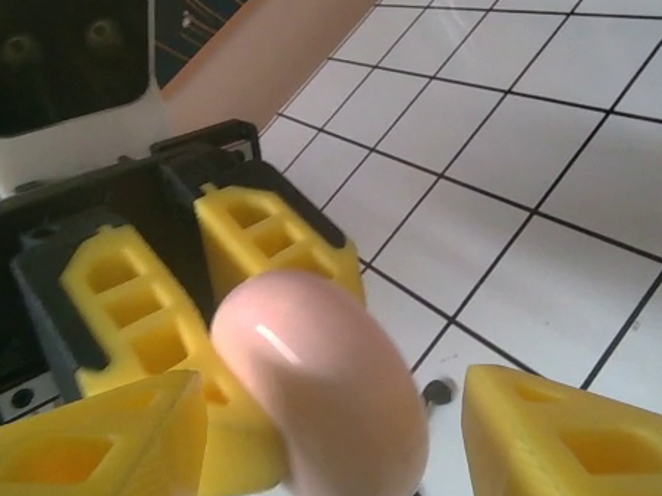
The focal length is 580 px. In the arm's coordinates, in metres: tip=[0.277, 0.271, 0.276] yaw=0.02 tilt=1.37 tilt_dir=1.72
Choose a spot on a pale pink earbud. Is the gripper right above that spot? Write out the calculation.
Pale pink earbud: pixel (300, 342)
Spot straight below the gripper: (333, 397)
Error right in the picture ≈ -0.002 m
Error up in the picture ≈ 0.007 m
Picture right, in the arm's axes = (cos(yaw), sin(yaw)) = (cos(0.02), sin(0.02)) = (1.000, 0.020)
Picture up, in the arm's axes = (-sin(yaw), cos(yaw)) = (-0.020, 1.000)
Move = error right * picture right + error up * picture up = -0.002 * (1.000, 0.020) + 0.007 * (-0.020, 1.000) = (-0.002, 0.007) m
Target = tip + move = (0.277, 0.271) + (-0.002, 0.007) = (0.275, 0.278) m
Distance to move = sqrt((-0.002)^2 + 0.007^2) = 0.007 m
Lined up (within 0.02 m)? 0.007 < 0.02, so yes
